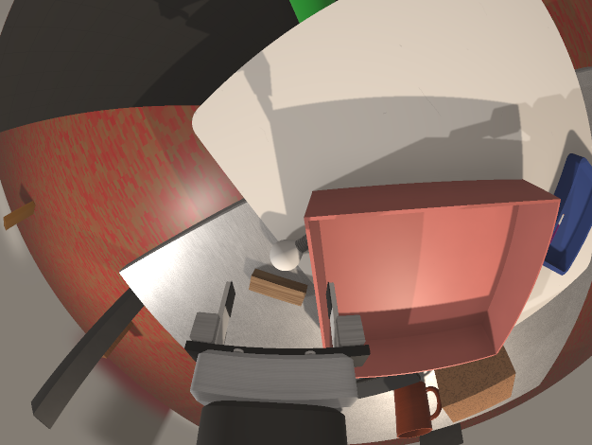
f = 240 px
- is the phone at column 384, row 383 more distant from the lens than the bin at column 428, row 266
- Yes.
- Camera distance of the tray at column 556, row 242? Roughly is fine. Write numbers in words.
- Eighteen centimetres.
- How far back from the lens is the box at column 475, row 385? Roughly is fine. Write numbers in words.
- Twenty centimetres.
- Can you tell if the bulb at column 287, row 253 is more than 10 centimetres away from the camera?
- Yes.
